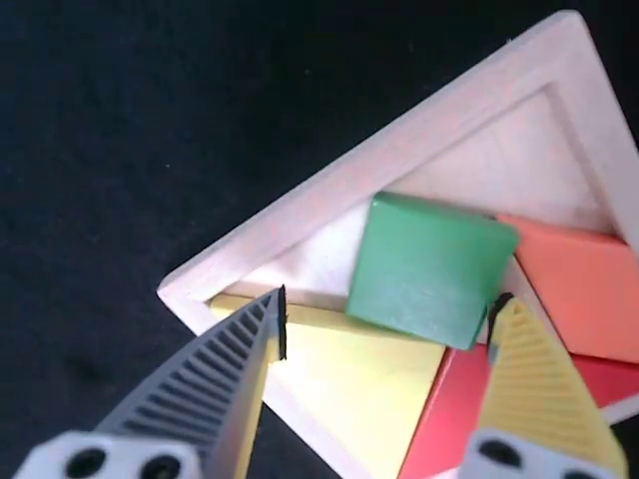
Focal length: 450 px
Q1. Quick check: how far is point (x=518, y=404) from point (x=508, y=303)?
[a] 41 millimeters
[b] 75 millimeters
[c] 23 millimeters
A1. a

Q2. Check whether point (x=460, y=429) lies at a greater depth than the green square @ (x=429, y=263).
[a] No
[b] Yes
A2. b

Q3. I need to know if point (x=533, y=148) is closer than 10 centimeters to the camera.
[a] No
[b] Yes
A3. a

